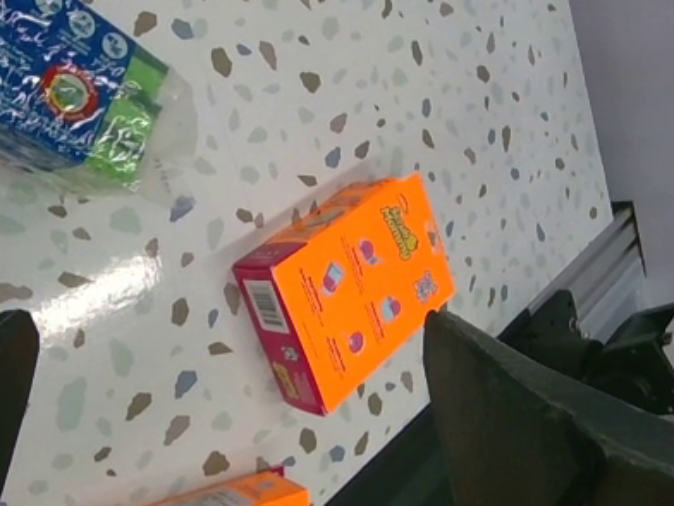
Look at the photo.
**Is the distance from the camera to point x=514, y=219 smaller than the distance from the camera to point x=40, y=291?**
nope

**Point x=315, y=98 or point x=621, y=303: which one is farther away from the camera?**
Checking point x=315, y=98 against point x=621, y=303, the farther from the camera turns out to be point x=621, y=303.

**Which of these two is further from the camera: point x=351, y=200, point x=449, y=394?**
Of the pair point x=351, y=200 and point x=449, y=394, the one farther out is point x=351, y=200.

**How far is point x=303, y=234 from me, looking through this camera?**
The depth of point x=303, y=234 is 42.2 cm.

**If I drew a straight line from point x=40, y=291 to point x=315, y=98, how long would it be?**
distance from point x=40, y=291 to point x=315, y=98 is roughly 23.3 cm

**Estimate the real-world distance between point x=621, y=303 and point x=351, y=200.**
The straight-line distance between point x=621, y=303 and point x=351, y=200 is 49.8 cm.

